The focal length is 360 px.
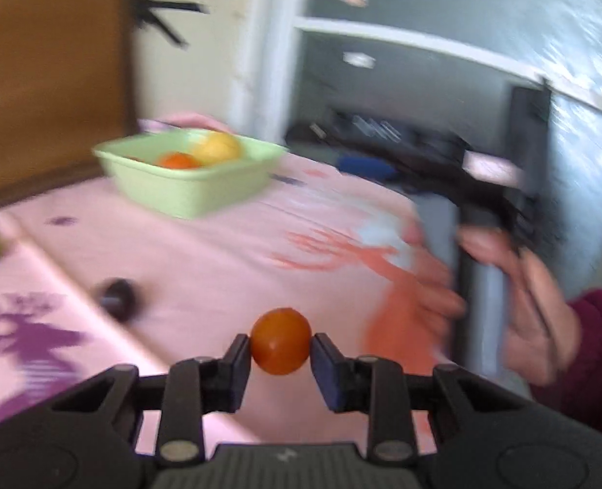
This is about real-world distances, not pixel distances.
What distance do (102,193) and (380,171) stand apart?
31.5 centimetres

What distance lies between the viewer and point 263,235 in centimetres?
32.7

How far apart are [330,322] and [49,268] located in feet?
0.695

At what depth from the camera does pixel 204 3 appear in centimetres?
55.2

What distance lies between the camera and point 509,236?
0.179m

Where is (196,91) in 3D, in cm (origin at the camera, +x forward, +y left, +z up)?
(63.5, 19.8, 29.7)

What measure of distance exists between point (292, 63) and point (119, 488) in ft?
2.340

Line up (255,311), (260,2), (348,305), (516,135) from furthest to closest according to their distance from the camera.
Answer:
(260,2) → (348,305) → (255,311) → (516,135)

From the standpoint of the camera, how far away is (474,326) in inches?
7.83

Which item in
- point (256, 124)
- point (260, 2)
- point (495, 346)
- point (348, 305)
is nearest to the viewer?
point (495, 346)

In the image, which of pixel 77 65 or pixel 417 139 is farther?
pixel 77 65

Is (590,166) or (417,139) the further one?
(590,166)

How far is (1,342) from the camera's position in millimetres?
158

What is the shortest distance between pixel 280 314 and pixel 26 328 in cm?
16.5

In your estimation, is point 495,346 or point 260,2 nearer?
point 495,346

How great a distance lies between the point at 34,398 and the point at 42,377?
1.5cm

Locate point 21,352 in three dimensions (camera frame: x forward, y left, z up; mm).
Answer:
(158, 162, -61)

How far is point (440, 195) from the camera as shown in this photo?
0.697 ft

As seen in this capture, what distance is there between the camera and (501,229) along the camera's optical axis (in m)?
0.190

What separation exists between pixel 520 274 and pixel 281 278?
17.0 cm

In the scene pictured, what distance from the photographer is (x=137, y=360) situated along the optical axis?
0.573 ft

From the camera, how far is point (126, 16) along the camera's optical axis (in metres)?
0.426

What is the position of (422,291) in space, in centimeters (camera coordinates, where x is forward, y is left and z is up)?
(22.6, -7.9, -3.0)
